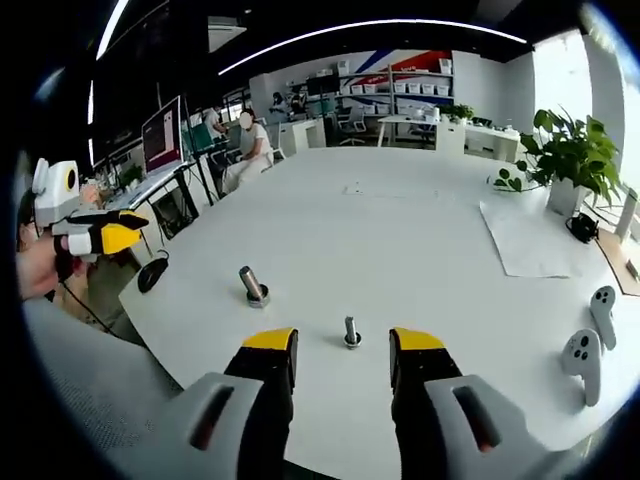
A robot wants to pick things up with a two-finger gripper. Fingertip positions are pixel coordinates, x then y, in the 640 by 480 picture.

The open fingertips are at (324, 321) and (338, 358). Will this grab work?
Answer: No

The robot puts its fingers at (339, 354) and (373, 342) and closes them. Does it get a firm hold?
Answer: No

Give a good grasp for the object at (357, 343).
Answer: [[345, 315], [358, 352]]

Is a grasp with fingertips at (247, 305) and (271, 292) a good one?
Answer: No

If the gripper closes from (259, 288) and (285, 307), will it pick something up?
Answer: No

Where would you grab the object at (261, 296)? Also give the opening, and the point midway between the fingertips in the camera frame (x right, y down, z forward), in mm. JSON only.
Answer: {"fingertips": [[240, 291], [263, 279]], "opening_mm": 39, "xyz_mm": [-122, 69, 281]}

